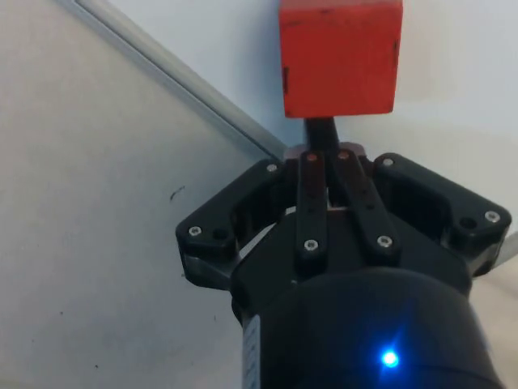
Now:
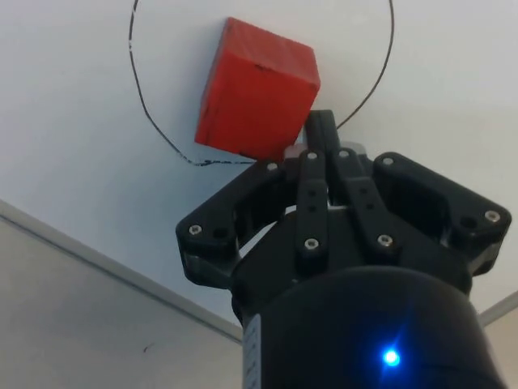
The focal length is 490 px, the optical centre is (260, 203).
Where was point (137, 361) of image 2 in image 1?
[160, 214]
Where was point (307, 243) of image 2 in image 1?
moved
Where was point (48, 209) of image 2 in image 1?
out of view
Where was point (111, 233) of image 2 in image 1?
out of view
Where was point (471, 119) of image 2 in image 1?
out of view
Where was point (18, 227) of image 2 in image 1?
out of view
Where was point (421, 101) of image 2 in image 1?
out of view
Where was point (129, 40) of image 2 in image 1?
out of view
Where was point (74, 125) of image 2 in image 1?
out of view
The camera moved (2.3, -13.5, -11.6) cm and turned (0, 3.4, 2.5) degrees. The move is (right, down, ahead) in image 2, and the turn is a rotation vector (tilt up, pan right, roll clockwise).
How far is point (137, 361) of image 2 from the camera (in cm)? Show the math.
In image 1: (160, 214)
Lens distortion: small
Corrected for the turn = (160, 214) rotated by (0, -3.4, -2.5) degrees = (130, 219)
Shift in y = 219 − 361 = -142 px
Pixels from centre = 219 − 203 = 16 px
Depth = (focal length × move down − pixels from centre × move ahead) ÷ shift = (490 × (-13.5) − 16 × (-11.6)) ÷ (-142) = (-6615 − (-185.6)) ÷ (-142) = -6429.4 ÷ (-142) = 45.3 cm
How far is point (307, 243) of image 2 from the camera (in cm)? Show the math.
In image 1: it moved, so can't triangulate
Depth ≈ 14.5 cm
